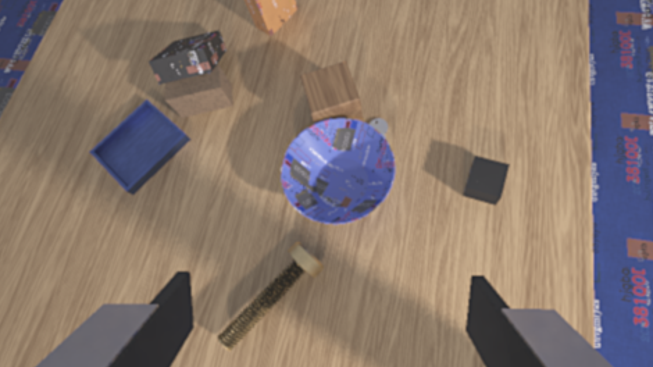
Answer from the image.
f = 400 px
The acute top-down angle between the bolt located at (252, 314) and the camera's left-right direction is 45°.
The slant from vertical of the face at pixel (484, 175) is 90°.
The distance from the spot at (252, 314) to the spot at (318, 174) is 16.1 cm.
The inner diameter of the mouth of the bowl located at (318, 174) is 11.3 cm.
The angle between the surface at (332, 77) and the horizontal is 0°.
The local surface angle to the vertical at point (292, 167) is 36°.
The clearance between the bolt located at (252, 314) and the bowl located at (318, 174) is 2.6 cm.
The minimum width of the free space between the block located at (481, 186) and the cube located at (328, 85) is 12.7 cm.
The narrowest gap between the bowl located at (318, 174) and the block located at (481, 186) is 7.2 cm.
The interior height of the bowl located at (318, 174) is 3.8 cm.
